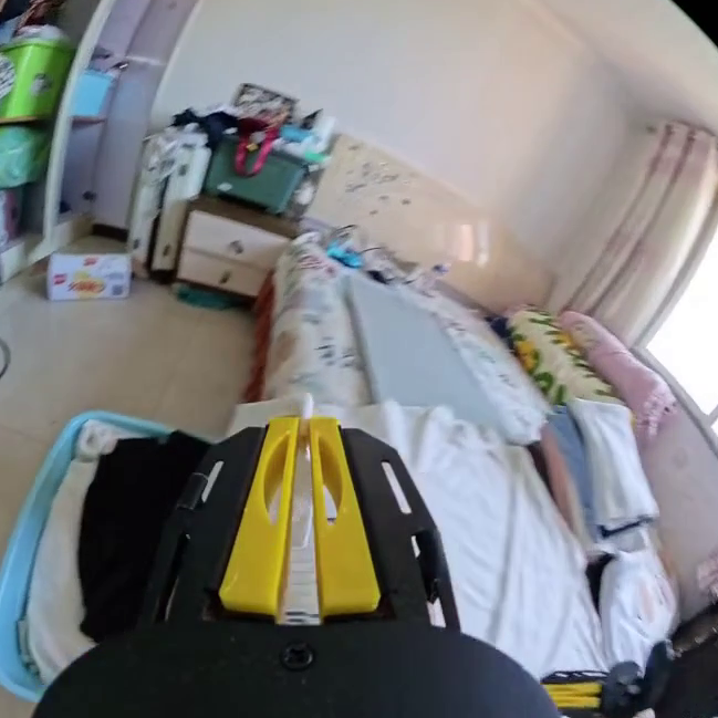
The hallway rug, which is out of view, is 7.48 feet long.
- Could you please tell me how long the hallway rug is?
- The hallway rug is 7.48 feet long.
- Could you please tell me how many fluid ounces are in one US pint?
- There are 16 US fluid ounces in one US pint.
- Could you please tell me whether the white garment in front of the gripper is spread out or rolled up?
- The white garment is spread out on the bed.
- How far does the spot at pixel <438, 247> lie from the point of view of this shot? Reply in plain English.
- About 190 centimetres from the camera.
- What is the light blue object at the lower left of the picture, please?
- A plastic basket holding clothes.
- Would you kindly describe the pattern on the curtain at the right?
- The curtain is pale with darker pinkish vertical stripes.
